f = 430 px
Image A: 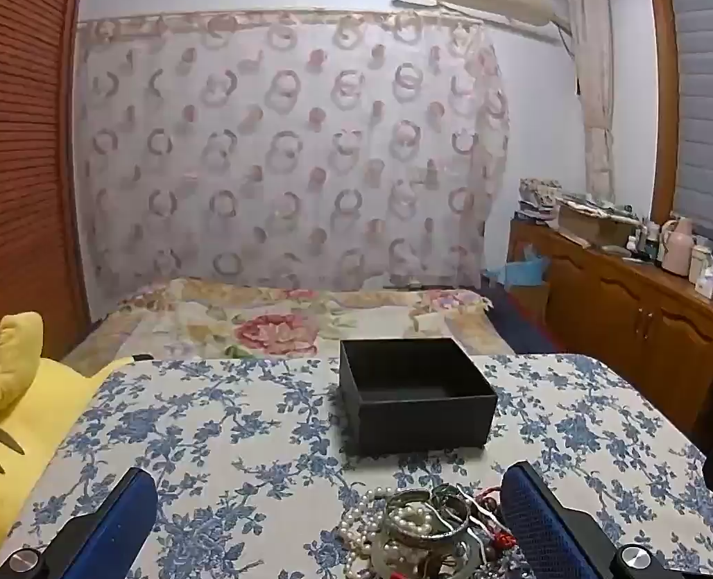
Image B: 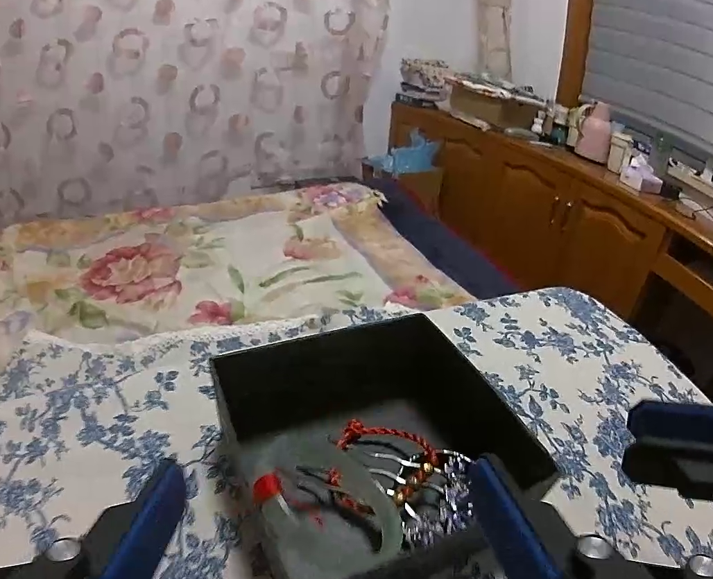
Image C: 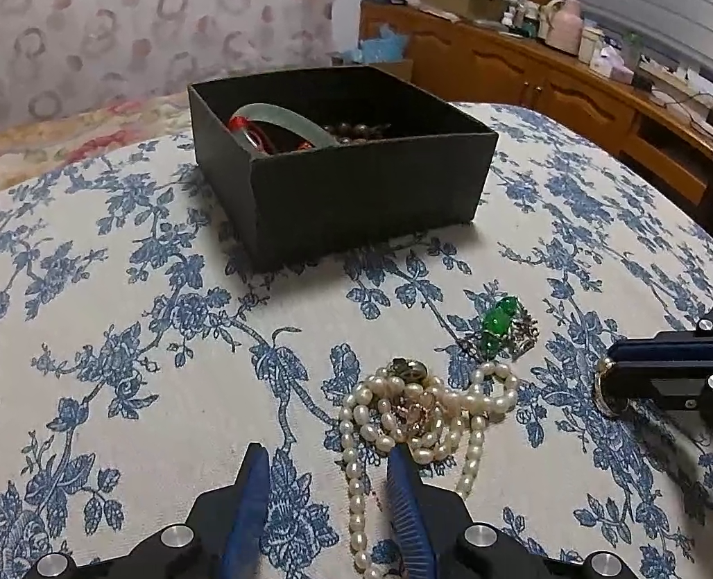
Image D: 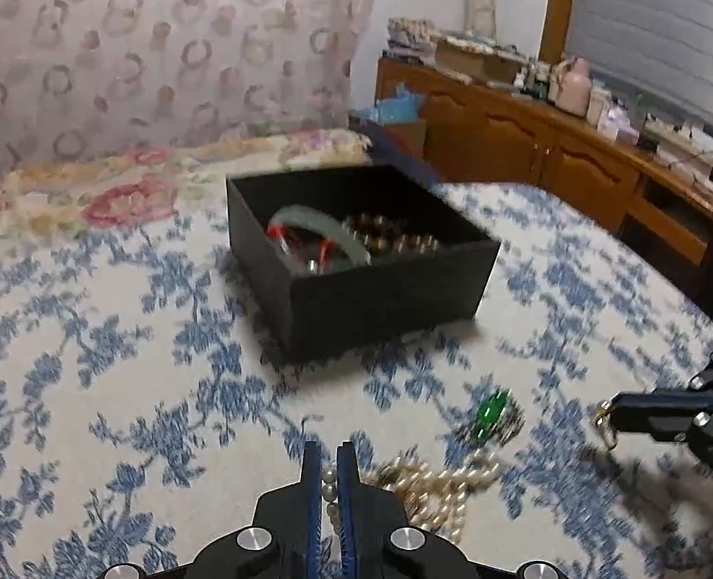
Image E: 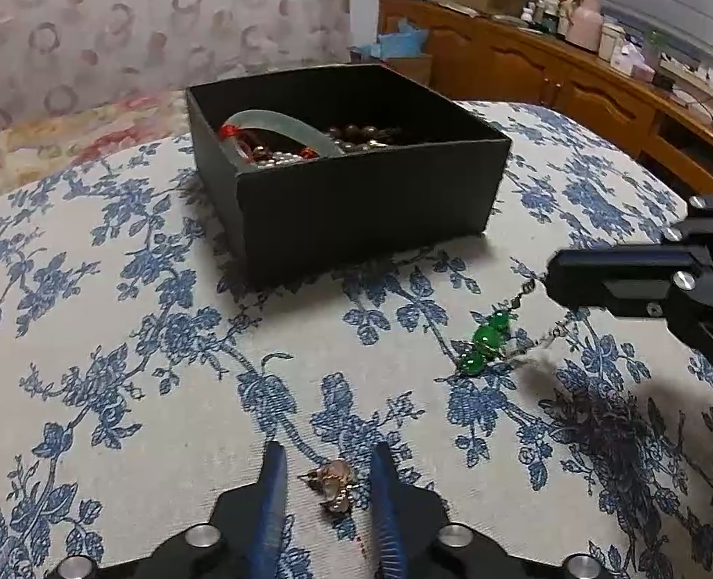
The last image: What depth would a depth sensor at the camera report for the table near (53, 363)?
0.5 ft
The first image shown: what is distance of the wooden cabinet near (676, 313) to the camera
4.0 ft
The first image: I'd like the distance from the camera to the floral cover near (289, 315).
4.6 ft
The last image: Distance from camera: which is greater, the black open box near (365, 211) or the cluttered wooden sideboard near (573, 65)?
the cluttered wooden sideboard
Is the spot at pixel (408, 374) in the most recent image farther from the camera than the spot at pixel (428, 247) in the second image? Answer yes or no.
no
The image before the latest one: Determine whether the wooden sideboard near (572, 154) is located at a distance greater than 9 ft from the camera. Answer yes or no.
no
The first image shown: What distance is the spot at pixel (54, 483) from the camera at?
0.9 ft
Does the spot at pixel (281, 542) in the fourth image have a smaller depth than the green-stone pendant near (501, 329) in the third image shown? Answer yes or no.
yes
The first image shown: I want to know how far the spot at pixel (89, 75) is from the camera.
5.7 ft
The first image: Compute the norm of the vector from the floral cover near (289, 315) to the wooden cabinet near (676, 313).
4.5 ft
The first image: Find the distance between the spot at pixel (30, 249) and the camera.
2.9 ft
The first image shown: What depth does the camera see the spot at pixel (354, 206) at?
7.4 ft
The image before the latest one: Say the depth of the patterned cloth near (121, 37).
4.7 ft
